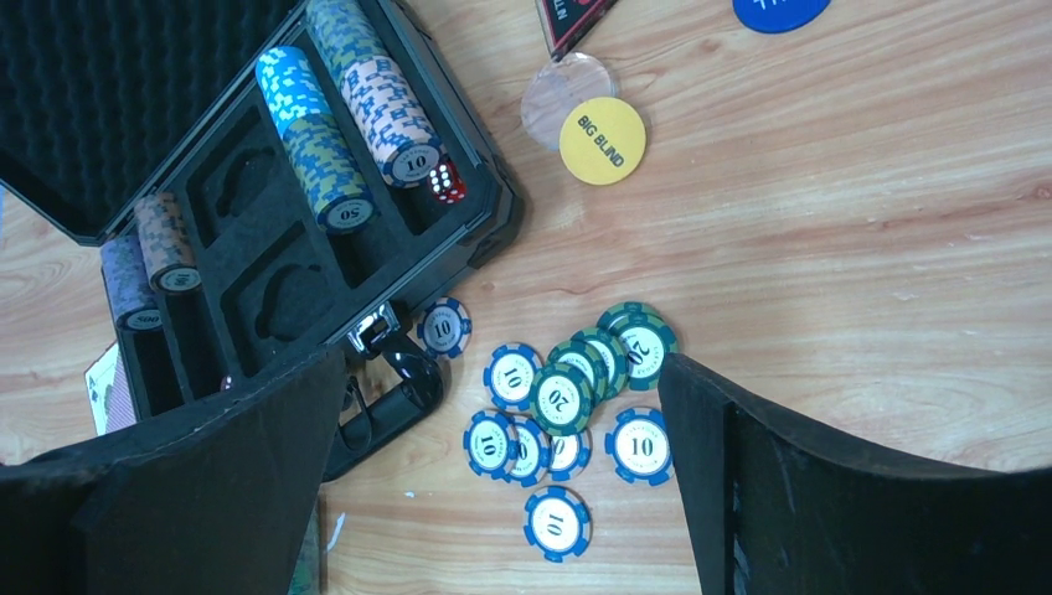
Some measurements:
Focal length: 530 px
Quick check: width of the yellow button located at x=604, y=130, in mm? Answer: Just about 48 millimeters.
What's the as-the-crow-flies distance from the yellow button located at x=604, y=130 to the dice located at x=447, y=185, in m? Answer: Around 0.092 meters, point to point.
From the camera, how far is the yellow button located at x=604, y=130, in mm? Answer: Approximately 293 millimeters.
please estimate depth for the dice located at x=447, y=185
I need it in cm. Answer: It's roughly 29.4 centimeters from the lens.
